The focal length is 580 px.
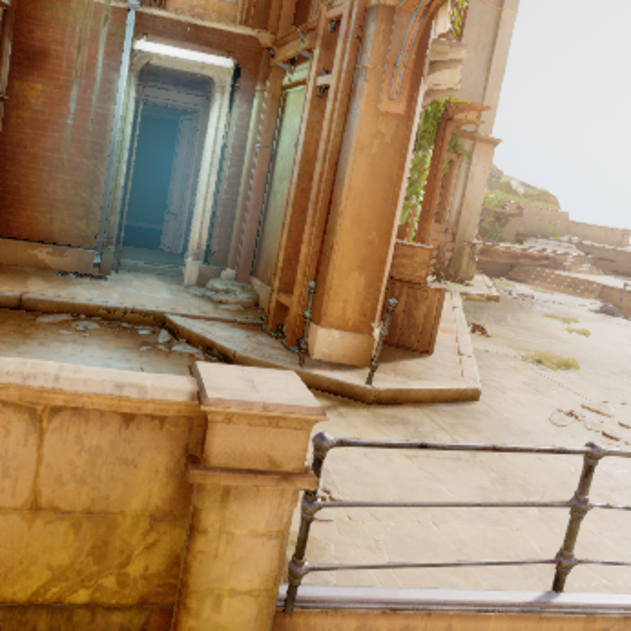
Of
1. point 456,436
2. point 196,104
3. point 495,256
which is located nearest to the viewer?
point 456,436

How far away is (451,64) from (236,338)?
465 cm

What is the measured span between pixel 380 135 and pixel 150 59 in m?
4.71

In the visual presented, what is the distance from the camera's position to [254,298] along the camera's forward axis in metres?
9.61

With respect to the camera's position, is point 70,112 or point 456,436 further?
point 70,112

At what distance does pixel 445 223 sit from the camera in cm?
1885

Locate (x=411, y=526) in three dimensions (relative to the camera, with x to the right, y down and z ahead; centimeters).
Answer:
(64, 146, 454)

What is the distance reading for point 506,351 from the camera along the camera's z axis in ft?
35.9

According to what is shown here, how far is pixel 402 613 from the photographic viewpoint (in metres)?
3.62

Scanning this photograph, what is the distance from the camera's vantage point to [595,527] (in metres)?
5.20

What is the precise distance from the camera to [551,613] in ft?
13.0

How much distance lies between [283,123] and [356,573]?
7.43 m

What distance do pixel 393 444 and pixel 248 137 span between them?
24.9 feet

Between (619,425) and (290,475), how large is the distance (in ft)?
20.5

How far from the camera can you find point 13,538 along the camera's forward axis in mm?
2811

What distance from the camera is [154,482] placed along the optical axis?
9.73 ft

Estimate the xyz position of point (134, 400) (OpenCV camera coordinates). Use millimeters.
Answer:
(-872, 398, 2757)

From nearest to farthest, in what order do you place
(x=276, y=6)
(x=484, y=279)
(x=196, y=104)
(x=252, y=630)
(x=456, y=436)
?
1. (x=252, y=630)
2. (x=456, y=436)
3. (x=276, y=6)
4. (x=196, y=104)
5. (x=484, y=279)

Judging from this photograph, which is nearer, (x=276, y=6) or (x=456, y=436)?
(x=456, y=436)

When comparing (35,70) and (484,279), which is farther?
(484,279)

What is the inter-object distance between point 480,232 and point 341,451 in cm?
2377

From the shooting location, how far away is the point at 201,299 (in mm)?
9328

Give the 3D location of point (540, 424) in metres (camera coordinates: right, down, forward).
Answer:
(2.52, 1.19, 7.43)
